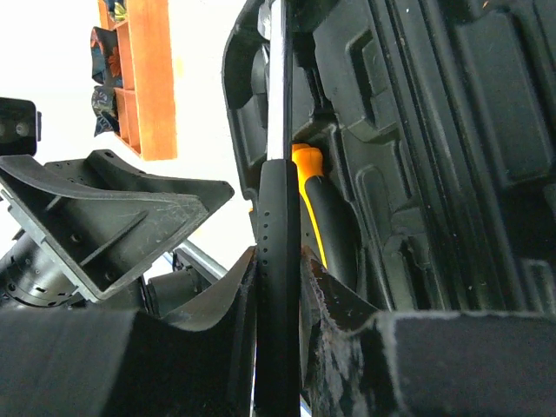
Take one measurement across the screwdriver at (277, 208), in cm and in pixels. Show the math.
True span ≈ 1.5 cm
Opposite edges: (258, 208), (299, 208)
Span in pixels = 299 − 258 = 41 px
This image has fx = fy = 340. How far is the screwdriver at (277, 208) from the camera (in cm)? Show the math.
Distance = focal length × true span / span in pixels = 340 × 1.5 / 41 = 12.4 cm
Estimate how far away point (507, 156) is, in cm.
10.2
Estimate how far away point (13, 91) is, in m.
0.566
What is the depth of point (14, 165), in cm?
19.2
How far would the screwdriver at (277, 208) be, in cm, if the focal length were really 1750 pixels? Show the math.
Distance = focal length × true span / span in pixels = 1750 × 1.5 / 41 = 64.0 cm
